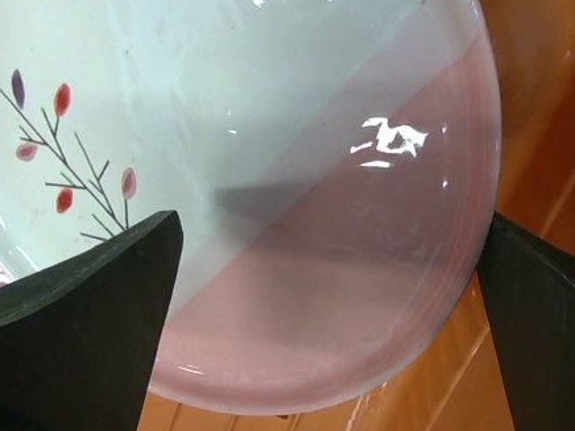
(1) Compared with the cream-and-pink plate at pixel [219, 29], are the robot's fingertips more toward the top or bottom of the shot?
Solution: The robot's fingertips are closer to the bottom edge than the cream-and-pink plate at pixel [219, 29].
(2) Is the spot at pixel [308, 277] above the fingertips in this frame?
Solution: No.
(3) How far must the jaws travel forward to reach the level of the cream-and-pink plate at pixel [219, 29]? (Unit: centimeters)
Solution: Still 2.9 cm.
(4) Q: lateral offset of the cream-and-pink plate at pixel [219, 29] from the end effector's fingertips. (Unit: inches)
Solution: That's 1.0 in left.
